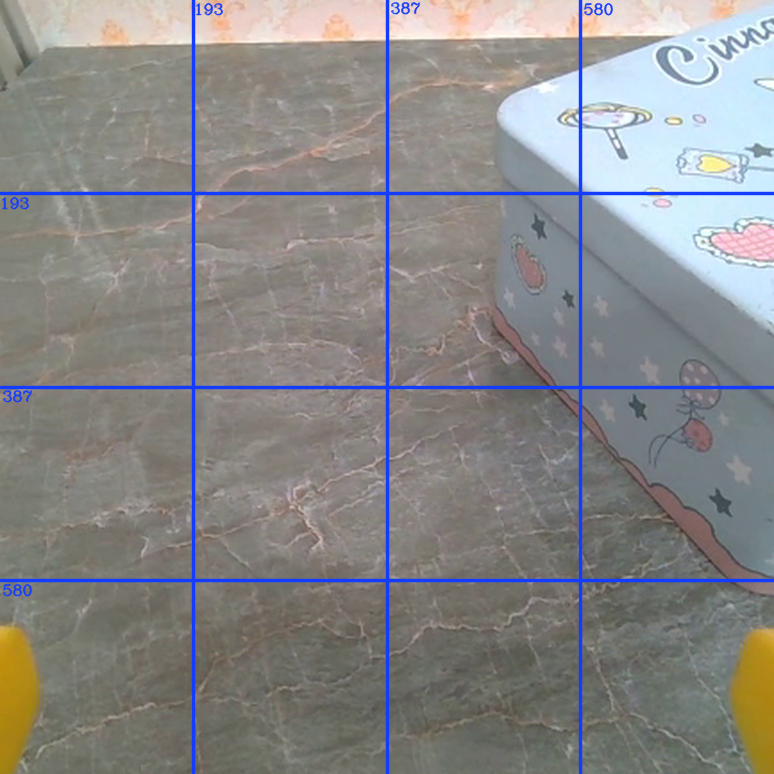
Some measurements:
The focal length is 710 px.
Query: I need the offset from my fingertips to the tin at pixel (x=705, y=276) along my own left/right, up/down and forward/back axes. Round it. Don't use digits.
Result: Six centimetres to the right, then three centimetres up, then seven centimetres forward.
